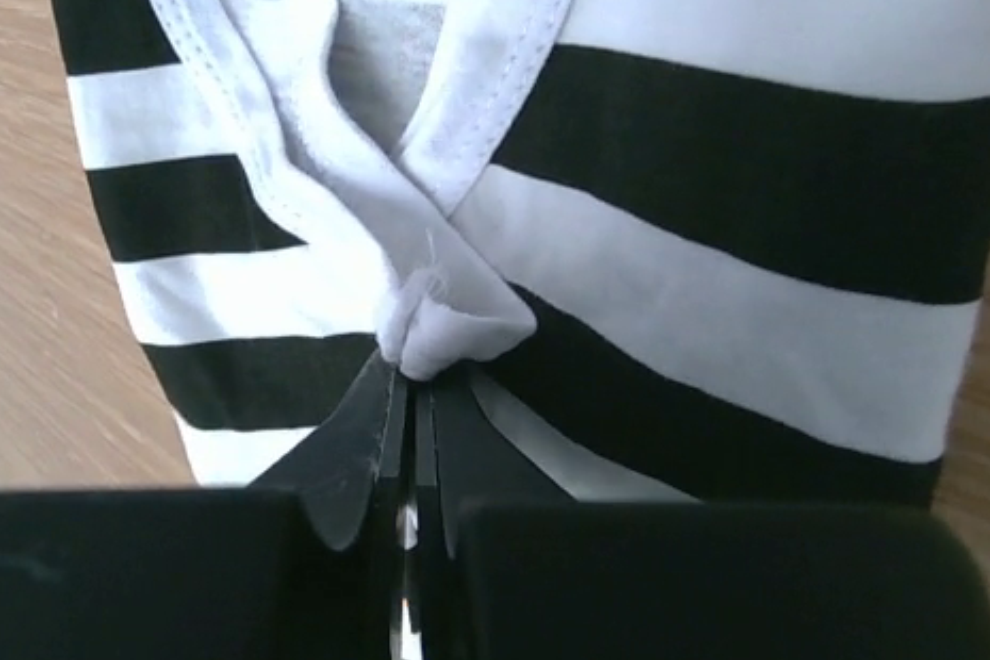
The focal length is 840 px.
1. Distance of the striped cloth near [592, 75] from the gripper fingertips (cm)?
6
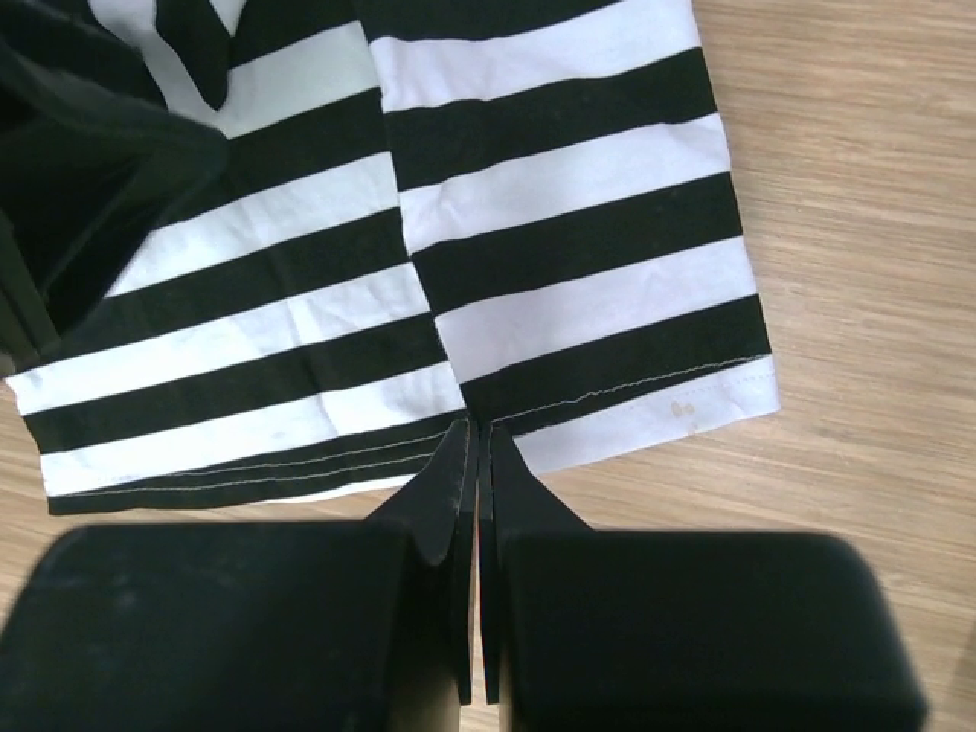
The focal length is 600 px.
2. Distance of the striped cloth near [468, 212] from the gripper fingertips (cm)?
8
